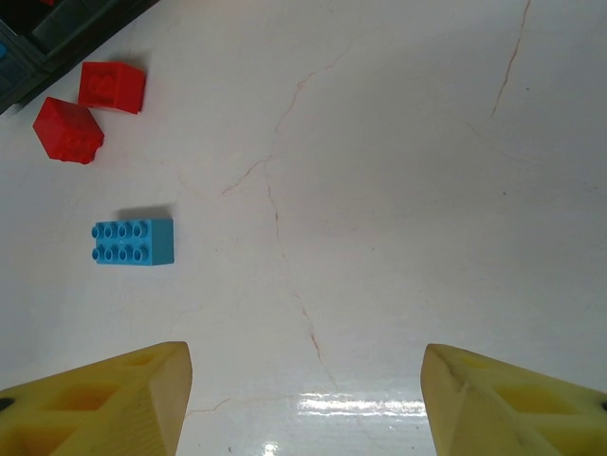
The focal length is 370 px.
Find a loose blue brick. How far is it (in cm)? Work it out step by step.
Location: (133, 241)
Endpoints: (132, 219), (132, 265)
Span in the image = 265 - 219 = 46 px
Physical span ≈ 3.1 cm
Distance from the camera = focal length × physical span / span in the image = 370 × 3.1 / 46 = 24.9 cm
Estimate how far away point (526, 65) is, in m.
0.156
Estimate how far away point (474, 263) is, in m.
0.166
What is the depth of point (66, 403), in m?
0.069
